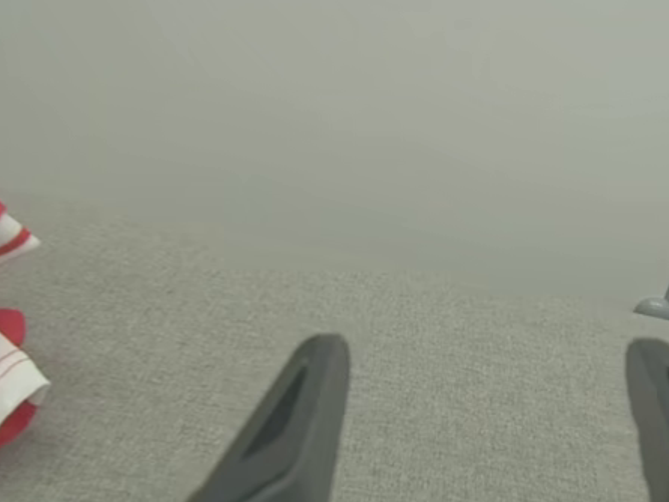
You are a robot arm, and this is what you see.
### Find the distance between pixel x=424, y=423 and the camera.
30.5 centimetres, roughly.

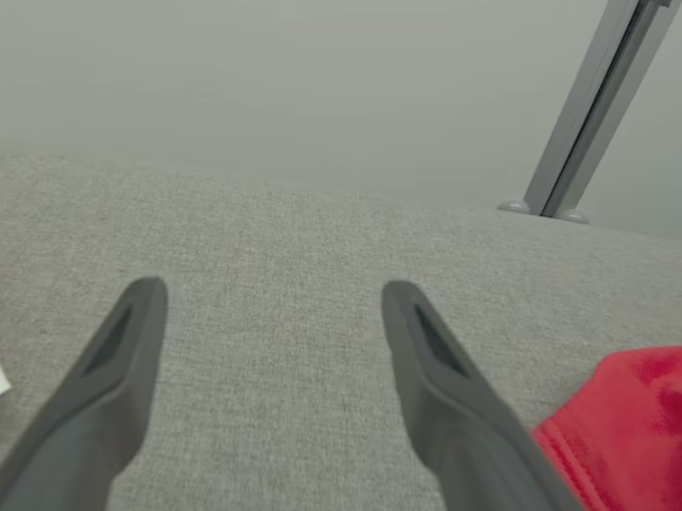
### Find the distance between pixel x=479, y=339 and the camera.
24.3 centimetres, roughly.

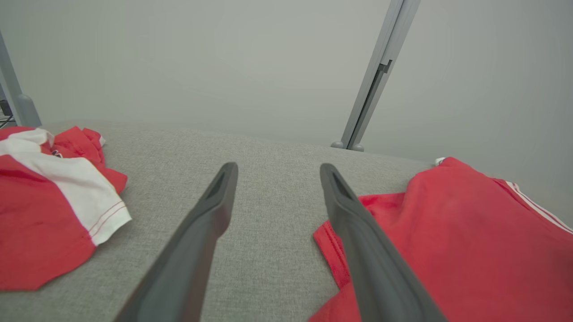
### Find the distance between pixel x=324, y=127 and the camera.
68.9 centimetres, roughly.

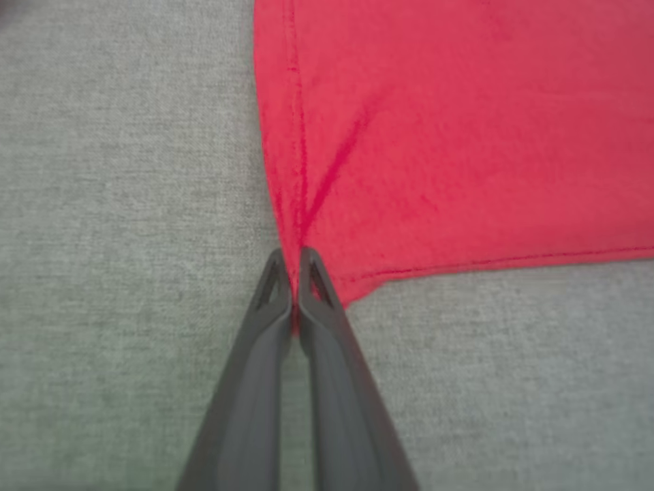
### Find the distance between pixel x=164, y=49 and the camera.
12.7 centimetres, roughly.

